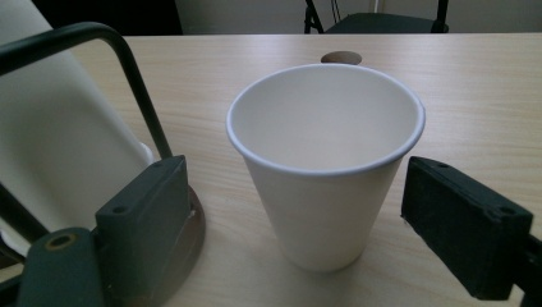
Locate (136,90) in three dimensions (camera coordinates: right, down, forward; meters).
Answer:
(-0.062, -0.029, 0.127)

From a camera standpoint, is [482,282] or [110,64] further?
[110,64]

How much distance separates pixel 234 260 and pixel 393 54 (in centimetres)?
30.6

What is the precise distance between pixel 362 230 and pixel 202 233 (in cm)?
9.9

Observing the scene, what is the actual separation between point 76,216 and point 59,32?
7.3 cm

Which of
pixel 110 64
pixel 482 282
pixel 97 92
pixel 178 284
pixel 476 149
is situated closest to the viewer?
pixel 482 282

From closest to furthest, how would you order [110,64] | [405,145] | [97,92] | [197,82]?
[405,145] < [97,92] < [197,82] < [110,64]

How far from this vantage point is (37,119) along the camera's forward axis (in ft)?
0.320

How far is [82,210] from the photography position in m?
0.118

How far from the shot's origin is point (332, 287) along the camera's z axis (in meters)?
0.144

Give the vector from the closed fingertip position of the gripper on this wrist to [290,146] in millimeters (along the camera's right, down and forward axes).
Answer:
(2, -10, 40)

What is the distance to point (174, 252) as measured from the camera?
0.525 ft

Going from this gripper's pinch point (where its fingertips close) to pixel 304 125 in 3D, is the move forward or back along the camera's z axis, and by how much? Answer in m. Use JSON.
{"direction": "forward", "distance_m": 0.039}

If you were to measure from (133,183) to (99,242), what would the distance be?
1.8 centimetres

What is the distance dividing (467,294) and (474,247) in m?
0.090

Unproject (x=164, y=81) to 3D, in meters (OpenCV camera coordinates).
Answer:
(-0.137, -0.093, 0.359)

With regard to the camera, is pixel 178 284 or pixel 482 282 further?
pixel 178 284

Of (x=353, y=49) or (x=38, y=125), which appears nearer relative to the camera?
(x=38, y=125)

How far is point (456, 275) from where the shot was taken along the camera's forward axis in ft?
0.248

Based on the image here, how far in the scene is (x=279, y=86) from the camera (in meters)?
0.140

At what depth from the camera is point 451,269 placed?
7.7 centimetres

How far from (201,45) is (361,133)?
1.226 ft

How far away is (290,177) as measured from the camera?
92mm

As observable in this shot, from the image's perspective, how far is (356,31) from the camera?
0.997 metres

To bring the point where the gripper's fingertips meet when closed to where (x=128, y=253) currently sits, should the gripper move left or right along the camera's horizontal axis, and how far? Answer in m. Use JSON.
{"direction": "left", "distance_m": 0.042}

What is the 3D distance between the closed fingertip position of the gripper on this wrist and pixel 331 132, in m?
0.049

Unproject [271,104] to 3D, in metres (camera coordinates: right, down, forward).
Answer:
(0.001, -0.025, 0.141)
